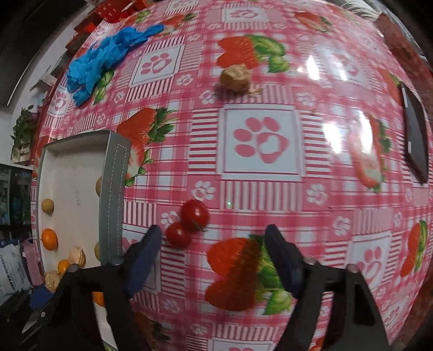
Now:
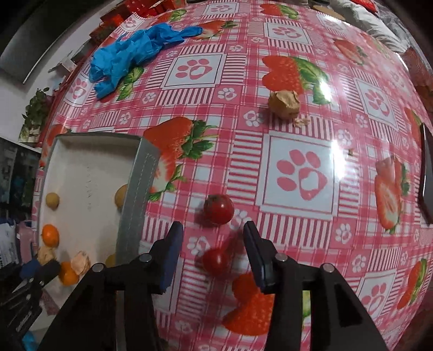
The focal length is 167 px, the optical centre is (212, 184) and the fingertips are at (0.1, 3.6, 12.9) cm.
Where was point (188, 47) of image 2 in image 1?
[151, 45]
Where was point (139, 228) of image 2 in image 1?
[119, 213]
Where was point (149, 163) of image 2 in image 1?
[120, 152]
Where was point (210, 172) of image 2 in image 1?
[173, 151]
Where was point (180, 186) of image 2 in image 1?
[149, 168]
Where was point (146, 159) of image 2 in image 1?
[117, 149]
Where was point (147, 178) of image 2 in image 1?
[120, 166]
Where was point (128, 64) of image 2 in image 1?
[100, 70]
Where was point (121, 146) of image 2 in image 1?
[99, 144]
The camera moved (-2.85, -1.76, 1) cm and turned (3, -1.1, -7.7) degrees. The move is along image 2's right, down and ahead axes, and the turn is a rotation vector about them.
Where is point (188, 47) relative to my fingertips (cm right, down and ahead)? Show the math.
In image 1: (151, 45)
Lens distortion: too large to triangulate
Depth by eye ≈ 19.0 cm
Right of the camera ≈ -3.7 cm
Down from the camera ≈ -21.1 cm
From the fingertips = (right, down, depth) − fingertips = (-3.7, -21.1, 19.0) − (0.1, 3.6, 12.9) = (-3.8, -24.7, 6.1) cm
Is that point where the fingertips would close? no
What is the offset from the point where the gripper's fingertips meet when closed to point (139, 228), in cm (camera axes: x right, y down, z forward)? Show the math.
In image 1: (119, 213)
Lens distortion: too large to triangulate
Depth by eye ≈ 14.5 cm
Right of the camera ≈ -7.0 cm
Down from the camera ≈ 4.2 cm
From the fingertips = (right, down, depth) − fingertips = (-7.0, 4.2, 14.5) − (0.1, 3.6, 12.9) = (-7.1, 0.6, 1.6) cm
Is that point where the fingertips would close? no
